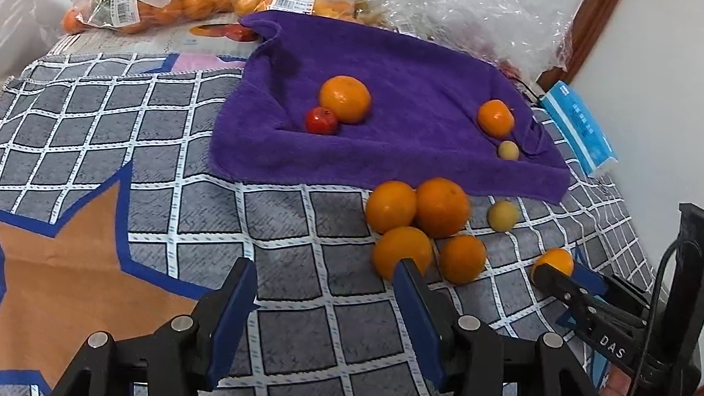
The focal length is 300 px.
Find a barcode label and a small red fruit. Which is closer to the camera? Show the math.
Barcode label: at (293, 3), depth: about 33.1 cm
Small red fruit: at (320, 120), depth: about 21.4 cm
Comparison: 21.4 < 33.1
Closer to the camera: small red fruit
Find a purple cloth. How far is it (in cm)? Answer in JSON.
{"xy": [418, 133], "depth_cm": 26.6}
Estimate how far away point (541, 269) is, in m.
0.184
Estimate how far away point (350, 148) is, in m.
0.185
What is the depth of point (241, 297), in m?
0.092
